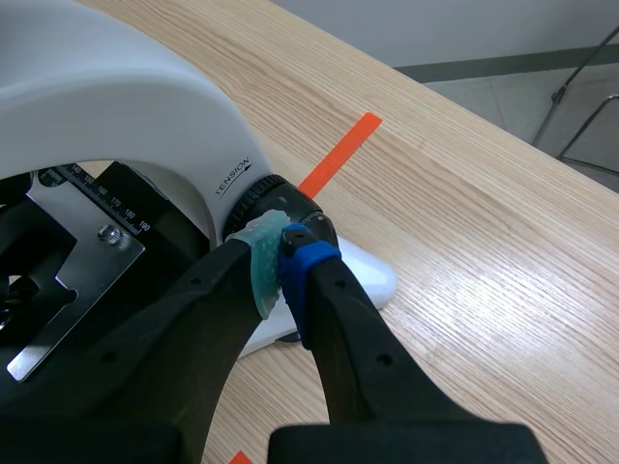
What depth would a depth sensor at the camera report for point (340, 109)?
Maybe 43.0 cm.

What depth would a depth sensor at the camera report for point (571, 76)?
Maybe 137.6 cm.

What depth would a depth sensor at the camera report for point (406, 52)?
Maybe 126.2 cm.

